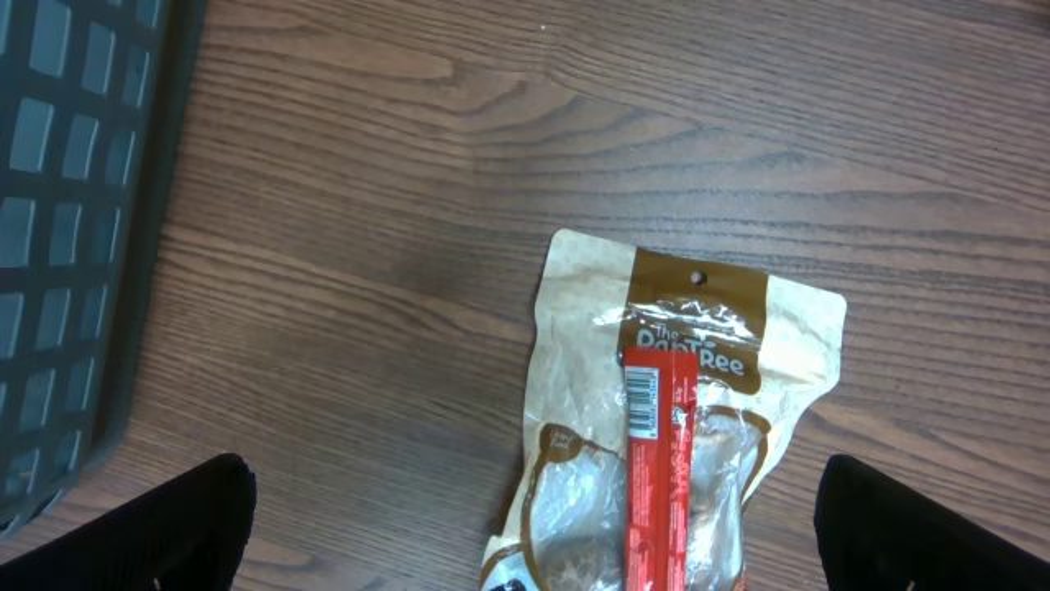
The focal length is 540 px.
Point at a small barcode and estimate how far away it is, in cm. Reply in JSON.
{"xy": [640, 376], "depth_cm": 25.1}
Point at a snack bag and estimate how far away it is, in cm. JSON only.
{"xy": [629, 301], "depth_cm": 26.4}
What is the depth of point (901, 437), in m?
0.276
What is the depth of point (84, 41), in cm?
20.4
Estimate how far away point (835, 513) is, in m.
0.082
